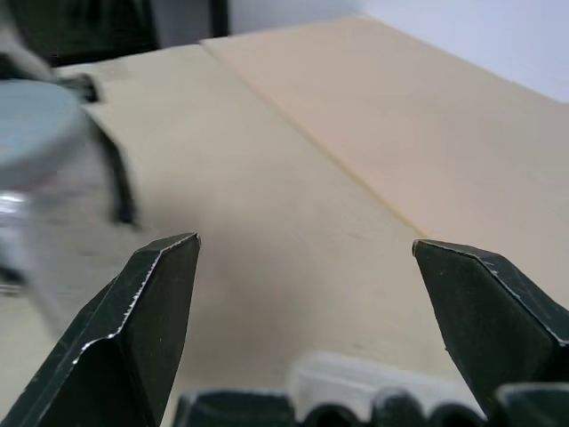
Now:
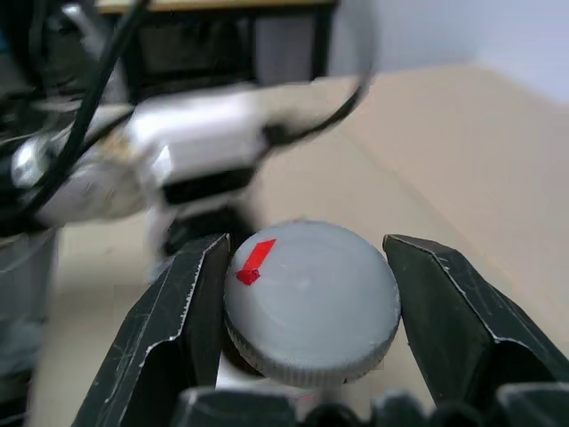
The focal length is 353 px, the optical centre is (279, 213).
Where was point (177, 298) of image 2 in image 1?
on the gripper
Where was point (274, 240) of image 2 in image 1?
moved
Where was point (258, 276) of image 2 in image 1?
moved
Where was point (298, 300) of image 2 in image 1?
out of view
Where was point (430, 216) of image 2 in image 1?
[306, 139]
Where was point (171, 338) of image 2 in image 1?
on the gripper
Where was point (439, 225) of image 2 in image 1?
[315, 145]
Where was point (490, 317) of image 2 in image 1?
on the gripper
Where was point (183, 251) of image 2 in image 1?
on the gripper
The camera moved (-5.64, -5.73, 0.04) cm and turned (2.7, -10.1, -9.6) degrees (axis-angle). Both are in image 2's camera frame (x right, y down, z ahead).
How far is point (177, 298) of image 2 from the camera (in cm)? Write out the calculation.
In image 1: it moves with the camera, so can't triangulate
Estimated depth: about 6.6 cm
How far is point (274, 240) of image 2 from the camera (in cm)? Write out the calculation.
In image 1: it moved, so can't triangulate
Estimated depth: about 9.7 cm
